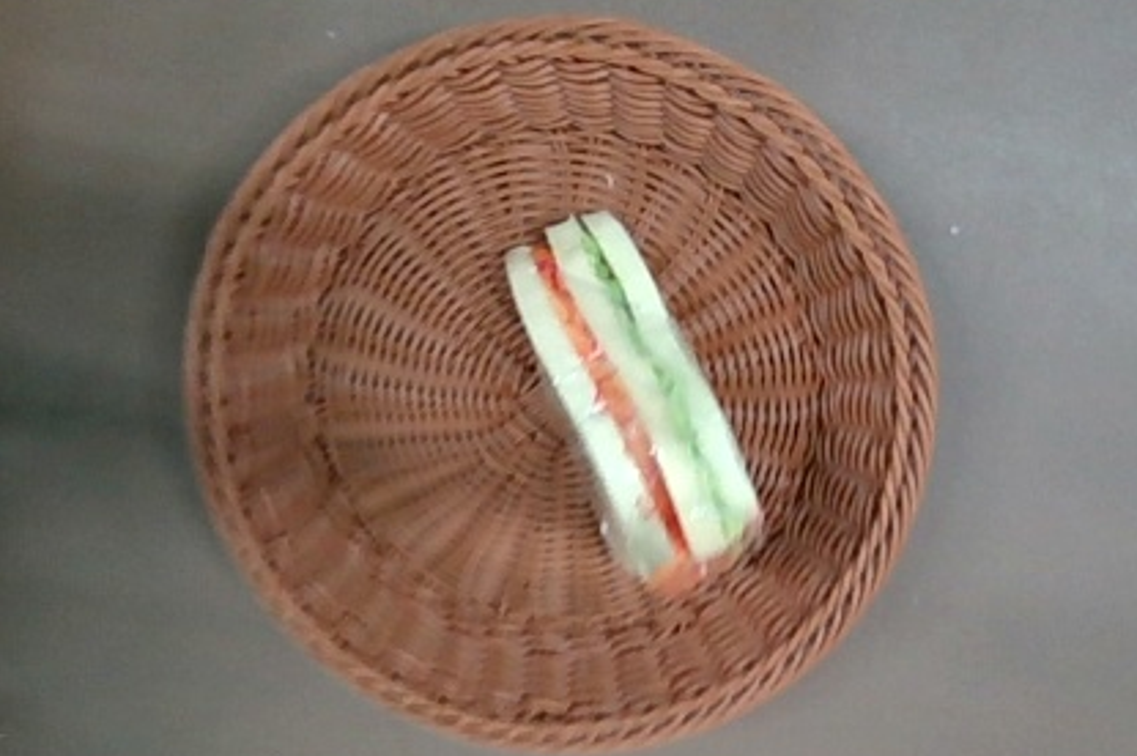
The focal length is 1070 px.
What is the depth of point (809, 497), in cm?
46.2
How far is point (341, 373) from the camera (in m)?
0.46
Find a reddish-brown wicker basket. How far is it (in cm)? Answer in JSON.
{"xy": [395, 483], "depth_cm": 47.1}
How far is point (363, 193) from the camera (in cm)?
42.8
